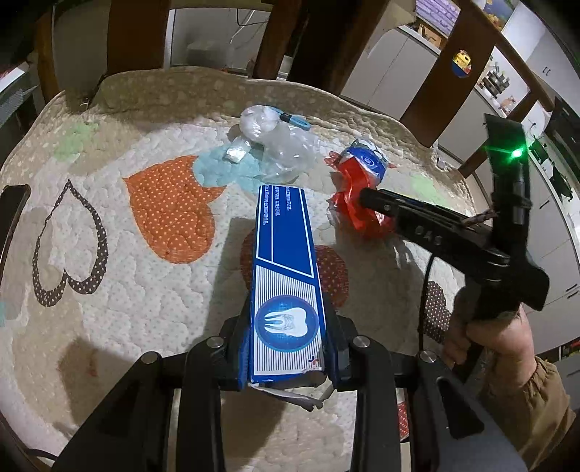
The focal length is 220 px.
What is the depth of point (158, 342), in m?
0.122
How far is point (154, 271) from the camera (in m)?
0.145
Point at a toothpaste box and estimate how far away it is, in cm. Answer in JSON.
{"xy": [286, 308], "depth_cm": 9.4}
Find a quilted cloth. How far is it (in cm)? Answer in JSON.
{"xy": [129, 254], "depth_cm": 14.4}
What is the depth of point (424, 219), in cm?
11.6
